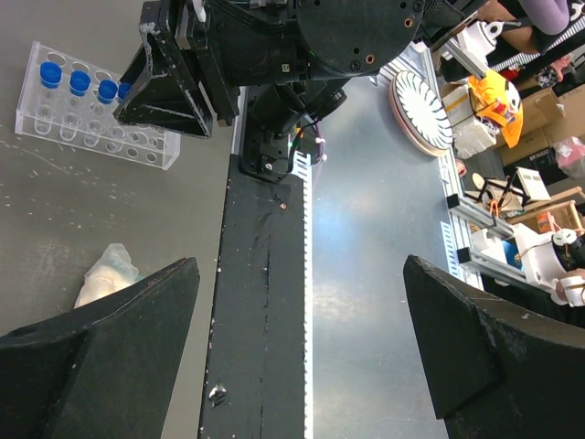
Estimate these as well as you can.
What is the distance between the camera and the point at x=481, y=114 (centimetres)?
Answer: about 290.6 cm
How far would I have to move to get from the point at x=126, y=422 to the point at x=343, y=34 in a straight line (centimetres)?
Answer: about 16.3 cm
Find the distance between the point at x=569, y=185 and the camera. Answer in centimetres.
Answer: about 360.5 cm
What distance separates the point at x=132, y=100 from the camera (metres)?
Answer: about 0.259 m
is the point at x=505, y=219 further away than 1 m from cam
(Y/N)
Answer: Y
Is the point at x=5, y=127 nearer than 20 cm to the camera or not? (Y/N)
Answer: N
